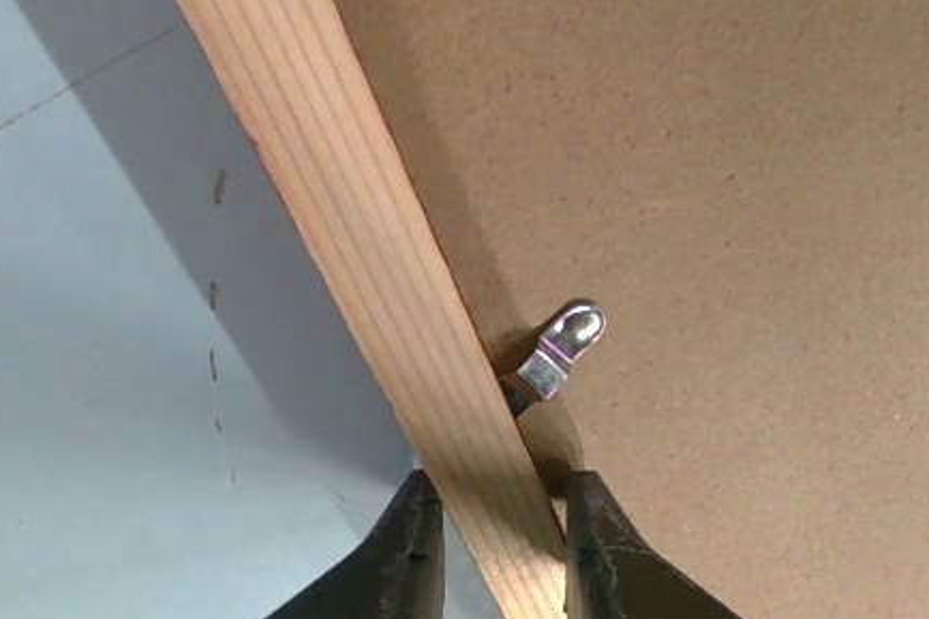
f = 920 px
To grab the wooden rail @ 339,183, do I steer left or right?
Left.

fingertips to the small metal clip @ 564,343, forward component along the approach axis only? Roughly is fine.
1 cm.

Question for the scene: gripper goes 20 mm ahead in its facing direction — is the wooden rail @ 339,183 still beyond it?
No.

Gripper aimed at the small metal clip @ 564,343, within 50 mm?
Yes.

